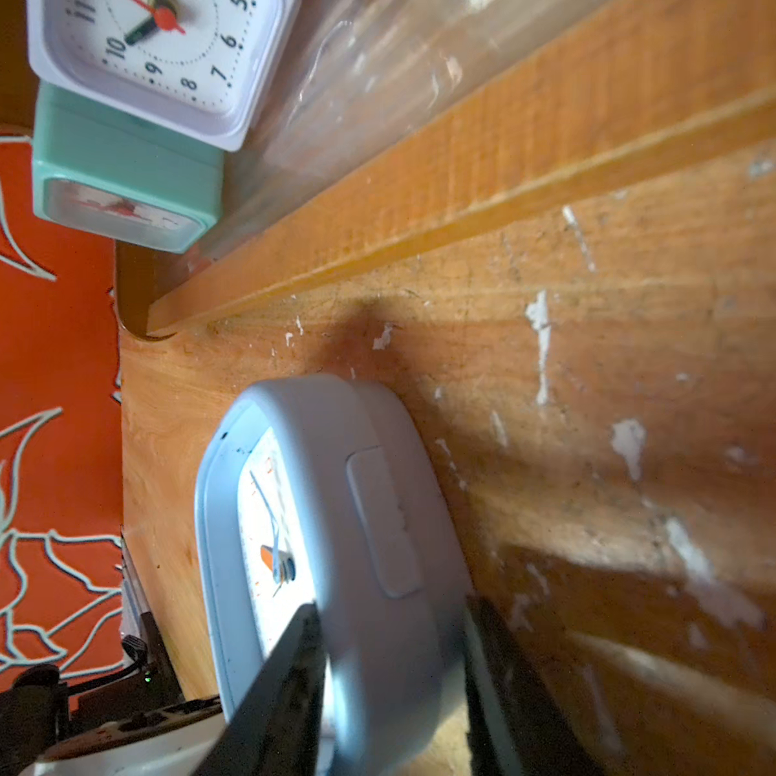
<question>Sideways adjustment for the light-blue square alarm clock @ x=123, y=179?</question>
<answer>Left by 98mm</answer>
<question>Would the gripper still be short of the light-blue square alarm clock @ x=123, y=179 after advancing 200mm in the direction it points? True or false?</question>
<answer>False</answer>
<question>In the gripper's own frame, what's the up/down move from the current aim to the light-blue square alarm clock @ x=123, y=179?</question>
<answer>Up by 78mm</answer>
